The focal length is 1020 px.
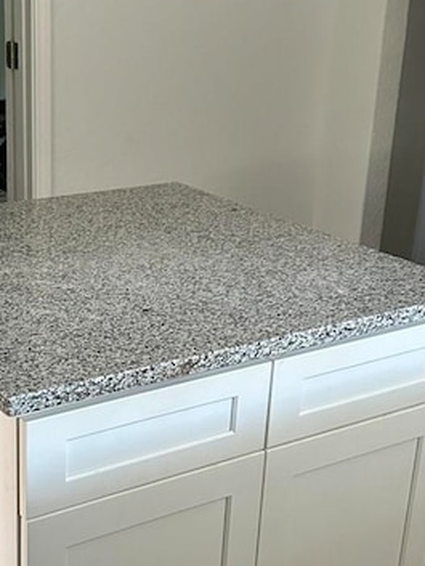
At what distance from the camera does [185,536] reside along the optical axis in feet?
5.47

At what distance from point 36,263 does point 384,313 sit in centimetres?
64

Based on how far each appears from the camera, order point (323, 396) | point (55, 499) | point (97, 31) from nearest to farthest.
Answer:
point (55, 499) < point (323, 396) < point (97, 31)

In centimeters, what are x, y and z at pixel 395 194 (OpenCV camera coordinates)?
(76, -37, 443)

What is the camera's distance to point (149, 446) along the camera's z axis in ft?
5.10

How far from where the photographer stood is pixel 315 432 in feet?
5.84

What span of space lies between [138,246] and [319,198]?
93.3 inches

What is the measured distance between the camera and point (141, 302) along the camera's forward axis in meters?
1.71

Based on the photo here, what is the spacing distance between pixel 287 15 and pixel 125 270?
94.8 inches

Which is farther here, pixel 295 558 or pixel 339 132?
pixel 339 132

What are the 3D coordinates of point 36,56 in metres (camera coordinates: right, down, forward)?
(-0.59, -0.76, 3.43)

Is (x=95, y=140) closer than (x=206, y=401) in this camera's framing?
No

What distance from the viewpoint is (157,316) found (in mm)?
1637

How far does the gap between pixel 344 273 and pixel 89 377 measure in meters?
0.69

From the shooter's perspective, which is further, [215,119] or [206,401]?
[215,119]

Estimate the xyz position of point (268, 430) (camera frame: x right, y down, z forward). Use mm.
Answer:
(92, 246, 1706)

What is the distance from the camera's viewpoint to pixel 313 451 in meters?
1.78

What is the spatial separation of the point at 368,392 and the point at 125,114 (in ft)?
6.94

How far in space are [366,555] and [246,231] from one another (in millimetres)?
706

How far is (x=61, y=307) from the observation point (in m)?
1.66

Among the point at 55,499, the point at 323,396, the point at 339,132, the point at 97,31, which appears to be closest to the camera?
the point at 55,499

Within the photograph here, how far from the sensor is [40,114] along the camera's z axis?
3.49m

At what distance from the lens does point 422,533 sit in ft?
6.80
